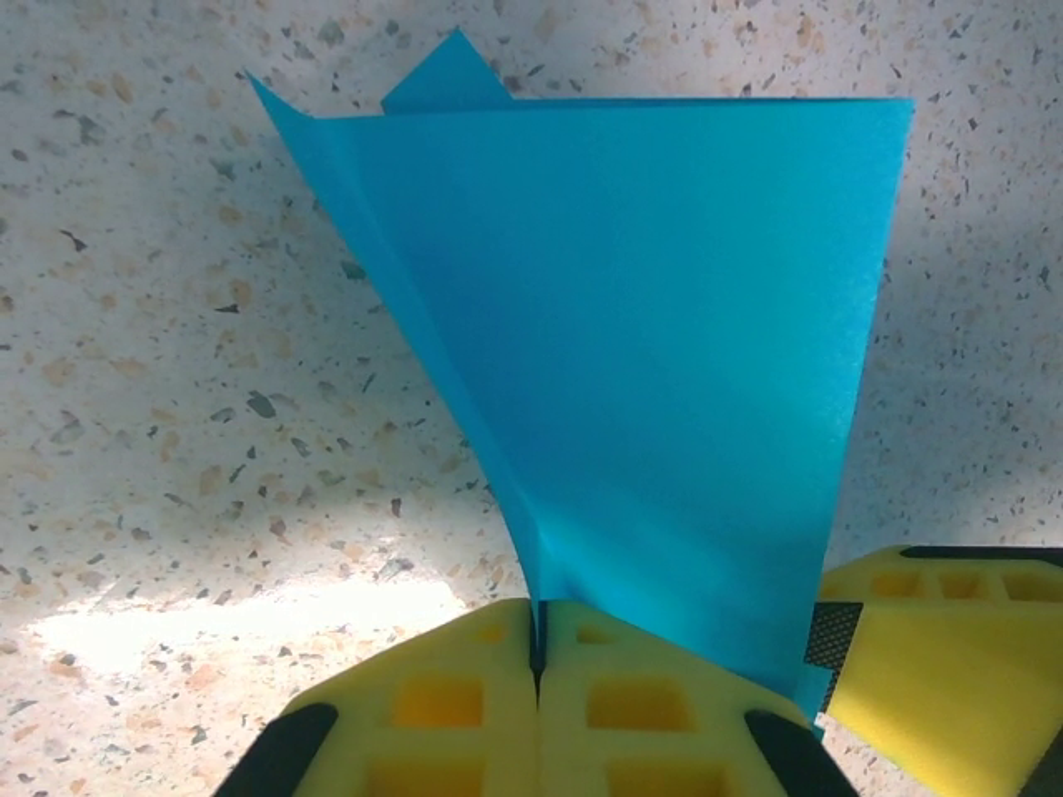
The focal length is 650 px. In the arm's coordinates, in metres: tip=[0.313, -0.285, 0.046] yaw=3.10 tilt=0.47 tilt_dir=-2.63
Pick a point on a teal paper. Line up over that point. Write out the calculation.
Teal paper: at (628, 286)
Spot straight below the gripper: (469, 538)
Gap right in the picture ≈ 0.014 m
Gap up in the picture ≈ 0.049 m
Picture right, in the arm's axes = (cos(yaw), sin(yaw)) = (cos(3.10), sin(3.10)) = (-0.999, 0.042)
Picture up, in the arm's axes = (-sin(yaw), cos(yaw)) = (-0.042, -0.999)
Move = gap right × picture right + gap up × picture up = 0.014 × (-0.999, 0.042) + 0.049 × (-0.042, -0.999) = (-0.016, -0.048) m
Target = tip + move = (0.313, -0.285) + (-0.016, -0.048) = (0.297, -0.333) m
Distance to move = √((-0.016)² + (-0.048)²) = 0.051 m
Lined up before the move (within 0.02 m)? 0.051 ≥ 0.02, so no
